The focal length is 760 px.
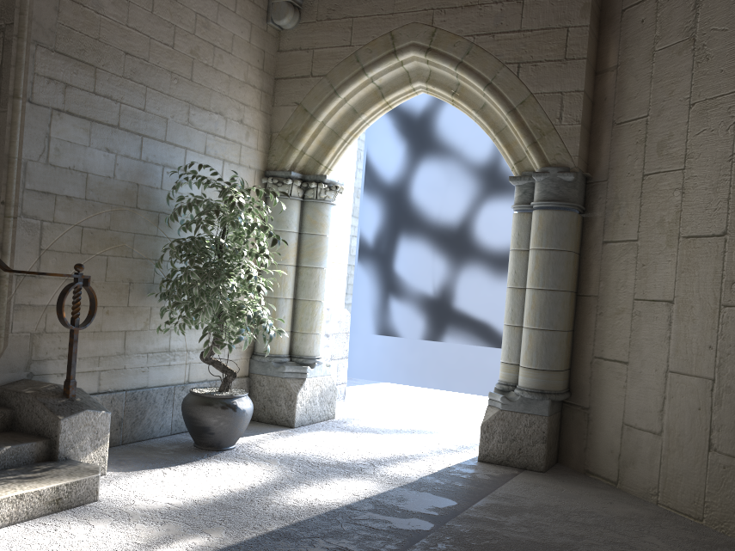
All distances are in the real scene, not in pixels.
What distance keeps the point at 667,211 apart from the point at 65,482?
3.13 metres

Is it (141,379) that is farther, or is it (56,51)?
(141,379)

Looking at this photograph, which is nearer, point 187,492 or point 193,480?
point 187,492

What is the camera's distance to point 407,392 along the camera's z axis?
7.43 m

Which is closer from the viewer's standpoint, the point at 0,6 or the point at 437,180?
the point at 0,6

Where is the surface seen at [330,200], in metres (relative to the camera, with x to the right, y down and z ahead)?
(-0.26, -0.52, 5.35)

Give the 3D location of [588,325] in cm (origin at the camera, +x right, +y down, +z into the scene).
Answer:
(131, 30, 450)

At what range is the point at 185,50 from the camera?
4.50 metres

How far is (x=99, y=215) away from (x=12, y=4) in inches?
41.5

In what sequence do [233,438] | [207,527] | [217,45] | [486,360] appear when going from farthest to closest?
[486,360] → [217,45] → [233,438] → [207,527]

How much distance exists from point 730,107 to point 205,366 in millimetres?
3301

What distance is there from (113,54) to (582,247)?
2.87 metres

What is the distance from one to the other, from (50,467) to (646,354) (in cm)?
295

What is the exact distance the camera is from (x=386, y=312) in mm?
6924

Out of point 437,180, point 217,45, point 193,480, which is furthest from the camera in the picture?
point 437,180

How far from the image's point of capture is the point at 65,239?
379cm

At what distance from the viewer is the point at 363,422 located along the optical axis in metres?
5.54

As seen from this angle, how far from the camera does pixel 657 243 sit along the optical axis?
401 cm

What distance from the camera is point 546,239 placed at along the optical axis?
4411mm

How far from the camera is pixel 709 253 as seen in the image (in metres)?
3.66

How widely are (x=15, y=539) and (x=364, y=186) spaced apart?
4935 millimetres

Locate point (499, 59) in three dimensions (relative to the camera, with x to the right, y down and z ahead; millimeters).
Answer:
(797, -1298, 4631)

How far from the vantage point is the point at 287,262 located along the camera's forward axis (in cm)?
525
